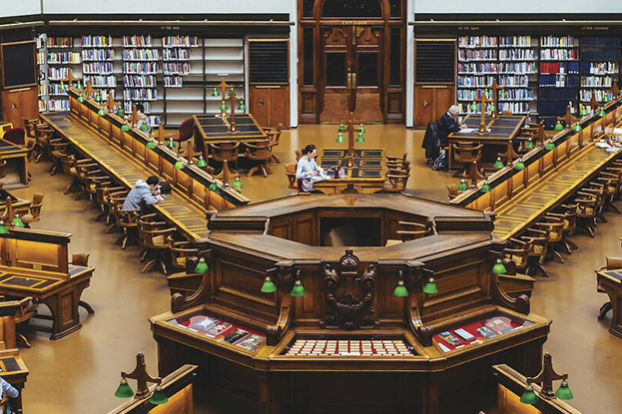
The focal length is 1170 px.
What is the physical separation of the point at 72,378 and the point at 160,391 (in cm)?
272

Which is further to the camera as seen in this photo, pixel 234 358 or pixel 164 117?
pixel 164 117

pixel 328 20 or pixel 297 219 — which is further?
pixel 328 20

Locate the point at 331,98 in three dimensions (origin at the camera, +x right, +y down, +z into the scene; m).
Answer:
(0.41, -2.13, 22.90)

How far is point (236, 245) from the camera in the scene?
436 inches

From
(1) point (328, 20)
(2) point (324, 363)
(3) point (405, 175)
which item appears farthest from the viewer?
(1) point (328, 20)

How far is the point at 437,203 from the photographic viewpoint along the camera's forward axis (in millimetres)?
12689

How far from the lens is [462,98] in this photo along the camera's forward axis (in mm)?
22276

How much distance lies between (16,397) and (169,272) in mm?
4383

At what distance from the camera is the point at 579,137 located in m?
17.6

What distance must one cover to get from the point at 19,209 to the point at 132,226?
56.4 inches

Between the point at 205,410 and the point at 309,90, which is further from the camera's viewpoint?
the point at 309,90

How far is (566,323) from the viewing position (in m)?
12.8

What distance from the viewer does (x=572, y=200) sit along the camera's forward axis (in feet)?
52.2

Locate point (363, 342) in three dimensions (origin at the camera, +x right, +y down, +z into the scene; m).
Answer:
(0.47, 1.22, 10.49)

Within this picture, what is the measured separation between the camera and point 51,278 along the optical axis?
1265cm

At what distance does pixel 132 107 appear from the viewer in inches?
882

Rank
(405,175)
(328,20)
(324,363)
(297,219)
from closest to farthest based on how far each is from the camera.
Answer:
(324,363) < (297,219) < (405,175) < (328,20)

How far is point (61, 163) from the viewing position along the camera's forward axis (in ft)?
64.6

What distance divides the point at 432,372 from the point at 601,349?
9.08 feet

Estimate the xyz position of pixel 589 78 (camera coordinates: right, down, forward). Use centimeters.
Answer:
(533, -247, 2226)

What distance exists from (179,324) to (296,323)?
3.65ft

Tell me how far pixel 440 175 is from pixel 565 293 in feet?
18.1
